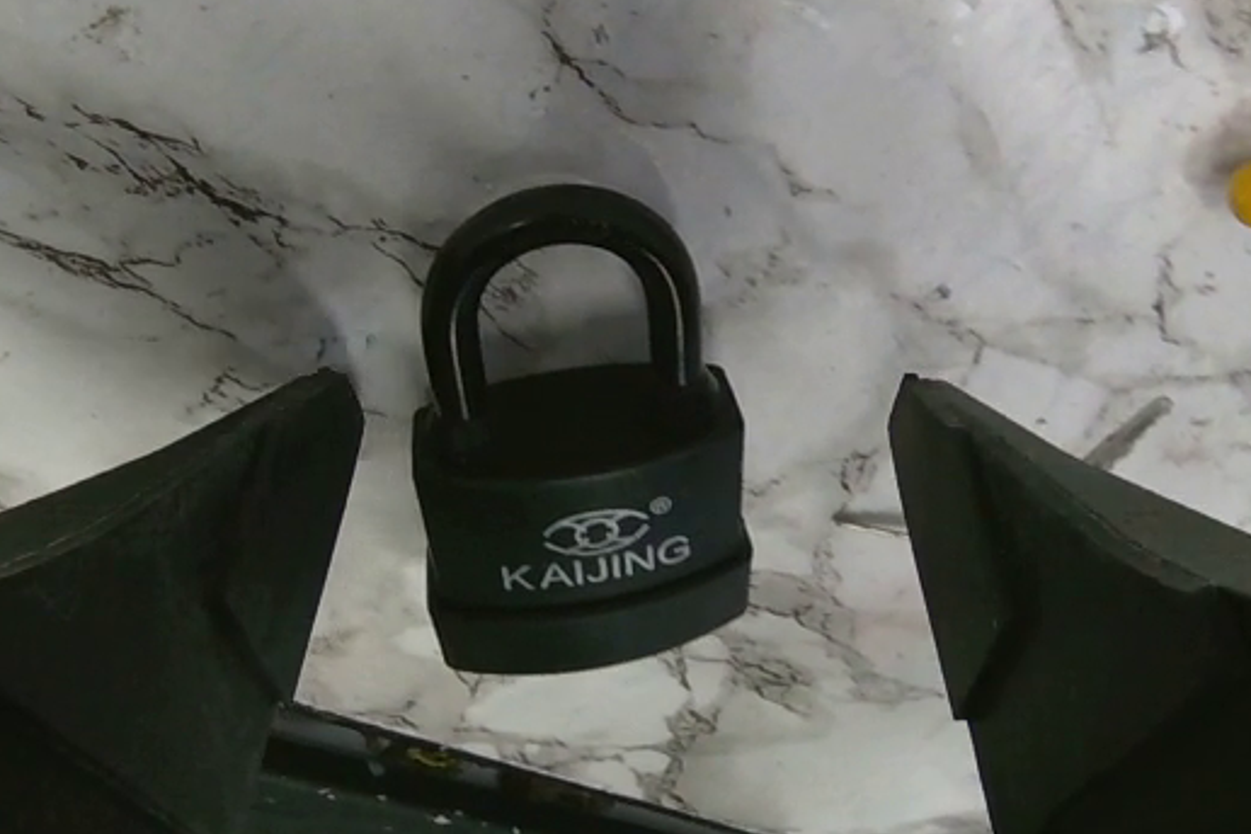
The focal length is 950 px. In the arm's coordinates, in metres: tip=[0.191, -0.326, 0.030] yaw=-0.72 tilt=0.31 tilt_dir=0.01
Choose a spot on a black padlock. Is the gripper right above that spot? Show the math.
Black padlock: pixel (587, 512)
Spot straight below the gripper: (622, 399)
Offset right in the picture ~ -0.009 m
Offset up in the picture ~ -0.013 m
Picture right, in the arm's axes = (cos(yaw), sin(yaw)) = (cos(-0.72), sin(-0.72)) = (0.752, -0.659)
Picture up, in the arm's axes = (-sin(yaw), cos(yaw)) = (0.659, 0.752)
Move = offset right * picture right + offset up * picture up = -0.009 * (0.752, -0.659) + (-0.013) * (0.659, 0.752) = (-0.015, -0.004) m
New position = tip + move = (0.191, -0.326) + (-0.015, -0.004) = (0.176, -0.330) m
Distance to move = sqrt((-0.015)**2 + (-0.004)**2) = 0.016 m
Lined up (within 0.02 m)? 0.016 < 0.02, so yes
